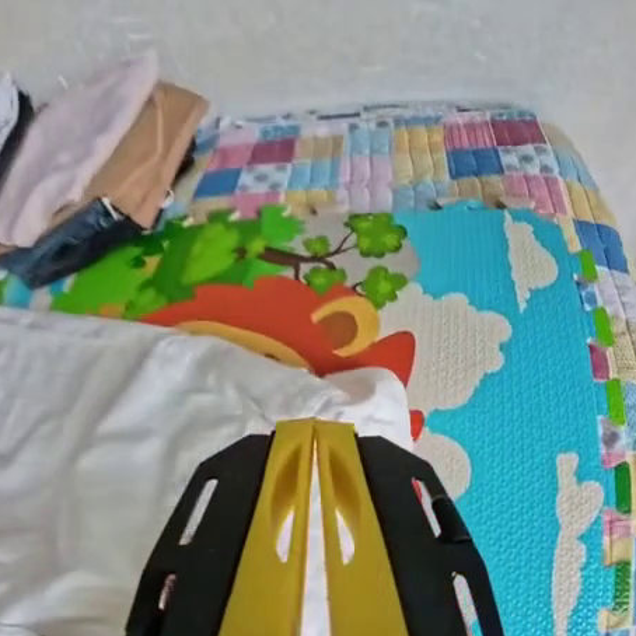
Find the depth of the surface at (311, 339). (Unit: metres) 0.482
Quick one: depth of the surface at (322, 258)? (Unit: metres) 0.567
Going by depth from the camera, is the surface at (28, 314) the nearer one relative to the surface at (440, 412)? nope
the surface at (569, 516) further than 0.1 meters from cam yep
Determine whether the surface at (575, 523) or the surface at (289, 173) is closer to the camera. surface at (575, 523)
